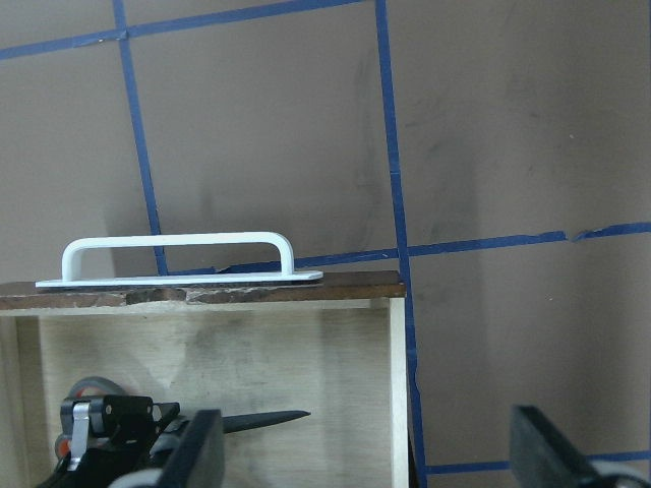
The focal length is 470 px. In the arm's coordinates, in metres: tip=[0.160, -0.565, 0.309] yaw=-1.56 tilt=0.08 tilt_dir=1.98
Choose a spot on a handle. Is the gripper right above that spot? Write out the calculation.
Handle: at (71, 259)
Going straight down, the gripper lands at: (362, 310)
Gap right in the picture ≈ -0.209 m
Gap up in the picture ≈ 0.029 m
Picture right, in the arm's axes = (cos(yaw), sin(yaw)) = (cos(-1.56), sin(-1.56)) = (0.011, -1.000)
Picture up, in the arm's axes = (-sin(yaw), cos(yaw)) = (1.000, 0.011)
Move = gap right × picture right + gap up × picture up = -0.209 × (0.011, -1.000) + 0.029 × (1.000, 0.011) = (0.027, 0.209) m
Target = tip + move = (0.160, -0.565) + (0.027, 0.209) = (0.187, -0.356) m
Length of the move = √(0.027² + 0.209²) = 0.211 m
Lined up (within 0.02 m)? 0.211 ≥ 0.02, so no
